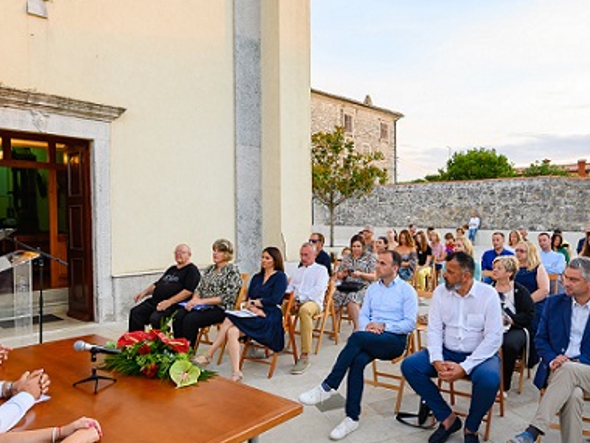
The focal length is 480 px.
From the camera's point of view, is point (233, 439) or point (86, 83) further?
point (86, 83)

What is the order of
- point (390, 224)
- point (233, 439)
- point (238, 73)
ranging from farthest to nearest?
point (390, 224), point (238, 73), point (233, 439)

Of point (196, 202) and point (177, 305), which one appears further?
point (196, 202)

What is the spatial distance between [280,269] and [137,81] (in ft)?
12.3

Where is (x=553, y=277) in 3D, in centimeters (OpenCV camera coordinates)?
(361, 79, 653)

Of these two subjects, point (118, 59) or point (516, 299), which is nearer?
point (516, 299)

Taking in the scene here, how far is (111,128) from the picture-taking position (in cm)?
662

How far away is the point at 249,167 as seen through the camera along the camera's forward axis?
26.4ft

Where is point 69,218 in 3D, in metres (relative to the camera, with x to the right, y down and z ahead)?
(-3.18, -0.03, 6.91)

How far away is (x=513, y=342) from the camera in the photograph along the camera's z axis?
12.5 feet

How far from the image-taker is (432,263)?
9.59 meters

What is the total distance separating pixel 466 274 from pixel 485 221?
16369mm

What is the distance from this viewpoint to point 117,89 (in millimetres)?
6706

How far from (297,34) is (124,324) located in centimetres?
536

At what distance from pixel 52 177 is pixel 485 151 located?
40323mm

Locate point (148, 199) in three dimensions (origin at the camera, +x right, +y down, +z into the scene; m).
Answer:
(-2.09, -0.29, 6.98)

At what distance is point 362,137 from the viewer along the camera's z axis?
1233 inches

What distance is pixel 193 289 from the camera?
528cm

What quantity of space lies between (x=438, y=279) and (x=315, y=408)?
6.83 meters

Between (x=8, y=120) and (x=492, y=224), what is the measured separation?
55.1 feet

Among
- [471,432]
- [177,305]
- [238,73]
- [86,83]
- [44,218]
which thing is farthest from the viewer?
[44,218]

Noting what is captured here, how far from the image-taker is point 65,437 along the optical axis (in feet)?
5.85

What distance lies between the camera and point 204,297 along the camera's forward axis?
525cm
